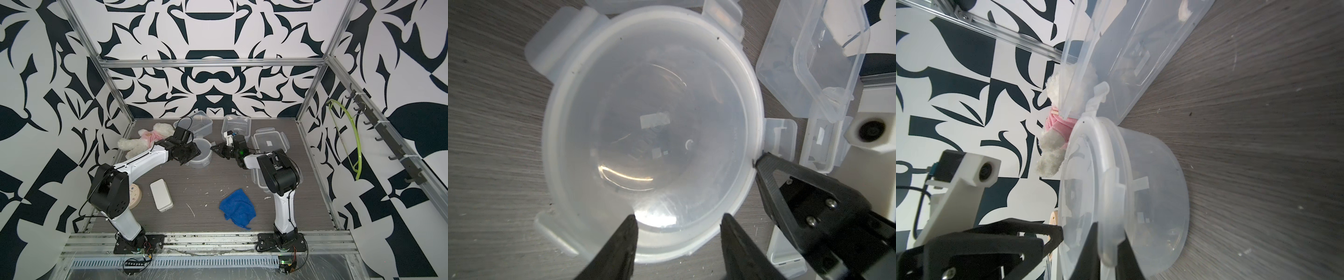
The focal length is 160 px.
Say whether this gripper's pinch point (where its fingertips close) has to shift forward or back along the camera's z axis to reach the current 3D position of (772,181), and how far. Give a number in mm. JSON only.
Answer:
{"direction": "forward", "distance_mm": 30}

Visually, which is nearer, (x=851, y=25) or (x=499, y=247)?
(x=499, y=247)

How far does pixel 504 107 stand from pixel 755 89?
0.636 feet

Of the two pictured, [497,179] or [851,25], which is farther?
[851,25]

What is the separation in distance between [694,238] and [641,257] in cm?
4.3

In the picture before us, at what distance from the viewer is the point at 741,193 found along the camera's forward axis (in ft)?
0.450

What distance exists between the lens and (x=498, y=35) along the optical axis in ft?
0.376

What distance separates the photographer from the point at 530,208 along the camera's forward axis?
0.447ft

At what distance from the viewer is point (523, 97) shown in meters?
0.125

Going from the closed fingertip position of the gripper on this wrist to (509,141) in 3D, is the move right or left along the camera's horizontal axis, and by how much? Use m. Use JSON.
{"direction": "left", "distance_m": 0.132}

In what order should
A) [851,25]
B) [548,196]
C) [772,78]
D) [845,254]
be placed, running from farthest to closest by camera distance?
[851,25] → [772,78] → [548,196] → [845,254]

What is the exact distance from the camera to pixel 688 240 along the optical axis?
0.420 ft

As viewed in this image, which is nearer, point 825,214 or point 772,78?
point 825,214

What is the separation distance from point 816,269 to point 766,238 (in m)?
0.252

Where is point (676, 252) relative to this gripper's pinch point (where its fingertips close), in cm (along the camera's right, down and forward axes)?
(0.1, 3.4, 2.6)

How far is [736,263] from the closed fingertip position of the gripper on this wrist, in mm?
37

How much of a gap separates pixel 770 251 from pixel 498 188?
0.442 m

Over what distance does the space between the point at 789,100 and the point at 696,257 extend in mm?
284

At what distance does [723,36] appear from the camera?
101 mm

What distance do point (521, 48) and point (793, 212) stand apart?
25.4 centimetres

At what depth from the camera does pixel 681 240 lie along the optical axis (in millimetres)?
128

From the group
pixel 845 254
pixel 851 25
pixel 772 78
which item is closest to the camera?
pixel 845 254

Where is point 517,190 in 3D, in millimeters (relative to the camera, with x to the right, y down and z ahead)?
(-132, 43, 131)

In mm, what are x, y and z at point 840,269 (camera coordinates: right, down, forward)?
(118, 89, 111)

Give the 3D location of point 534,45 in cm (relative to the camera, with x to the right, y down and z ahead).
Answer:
(-11.2, -6.7, 12.4)

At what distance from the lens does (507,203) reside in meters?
0.129

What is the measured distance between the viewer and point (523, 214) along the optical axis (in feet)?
0.442
